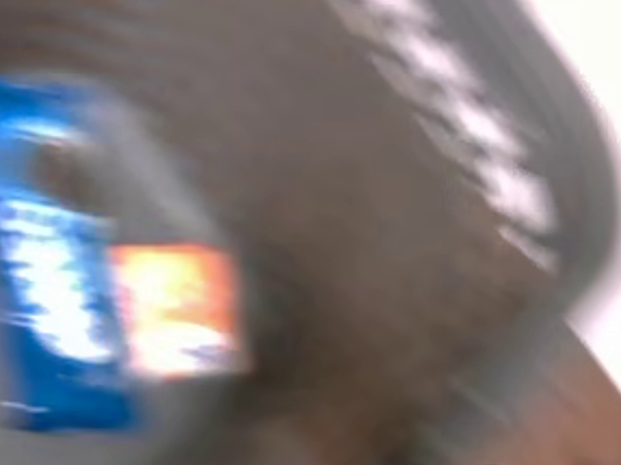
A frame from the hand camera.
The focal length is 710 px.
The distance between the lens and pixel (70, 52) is 43.4 centimetres.
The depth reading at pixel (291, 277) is 43.0 centimetres.
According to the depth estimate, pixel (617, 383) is 61.8 centimetres from the camera.
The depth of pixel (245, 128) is 41.7 centimetres.
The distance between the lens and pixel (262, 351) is 43.7 centimetres.
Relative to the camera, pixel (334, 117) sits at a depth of 36.7 centimetres.
